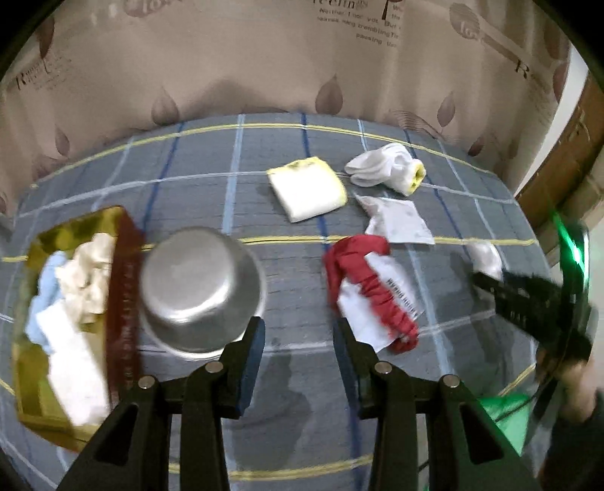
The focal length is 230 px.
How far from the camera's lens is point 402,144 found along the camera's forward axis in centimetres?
36.8

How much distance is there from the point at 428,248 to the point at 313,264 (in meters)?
0.15

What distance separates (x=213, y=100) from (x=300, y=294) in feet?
1.11

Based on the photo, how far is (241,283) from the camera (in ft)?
0.58

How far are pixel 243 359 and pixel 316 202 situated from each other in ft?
0.65

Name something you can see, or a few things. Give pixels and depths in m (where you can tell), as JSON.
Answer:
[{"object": "patterned curtain", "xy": [302, 57]}, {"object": "folded yellow-edged towel", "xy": [308, 193], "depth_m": 0.248}, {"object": "gold tray", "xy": [34, 400]}, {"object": "red-and-white cloth bag", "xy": [374, 291], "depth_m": 0.194}, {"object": "flat white packet", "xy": [400, 221], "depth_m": 0.238}, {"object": "upturned steel bowl", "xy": [200, 287], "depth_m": 0.162}]

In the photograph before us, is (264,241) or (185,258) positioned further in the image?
(264,241)

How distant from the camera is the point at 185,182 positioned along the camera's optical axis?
26.6 cm

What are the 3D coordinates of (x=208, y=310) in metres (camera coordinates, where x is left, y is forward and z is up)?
(0.065, 0.157, -0.037)

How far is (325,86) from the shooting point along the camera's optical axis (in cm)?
31.2

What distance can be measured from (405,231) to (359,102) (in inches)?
10.78

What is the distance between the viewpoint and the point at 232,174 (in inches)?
11.03

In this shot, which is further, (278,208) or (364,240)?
(278,208)

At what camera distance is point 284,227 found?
0.25 metres

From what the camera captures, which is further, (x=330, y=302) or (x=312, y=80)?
(x=312, y=80)

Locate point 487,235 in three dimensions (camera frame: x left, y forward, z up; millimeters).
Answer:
(-320, 293, 41)

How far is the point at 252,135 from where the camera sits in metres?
0.32

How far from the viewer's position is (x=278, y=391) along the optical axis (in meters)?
0.16
